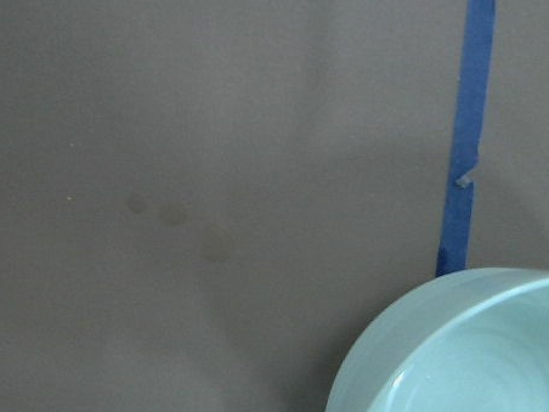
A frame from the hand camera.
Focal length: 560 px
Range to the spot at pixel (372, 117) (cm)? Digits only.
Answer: 17.8
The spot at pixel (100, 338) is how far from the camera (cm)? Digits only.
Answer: 18.1
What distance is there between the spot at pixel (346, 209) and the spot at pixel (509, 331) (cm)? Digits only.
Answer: 6.9
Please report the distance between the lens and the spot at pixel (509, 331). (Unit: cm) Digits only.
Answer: 19.0
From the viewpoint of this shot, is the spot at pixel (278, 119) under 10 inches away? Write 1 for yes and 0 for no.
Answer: 1
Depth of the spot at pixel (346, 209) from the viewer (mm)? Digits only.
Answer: 182
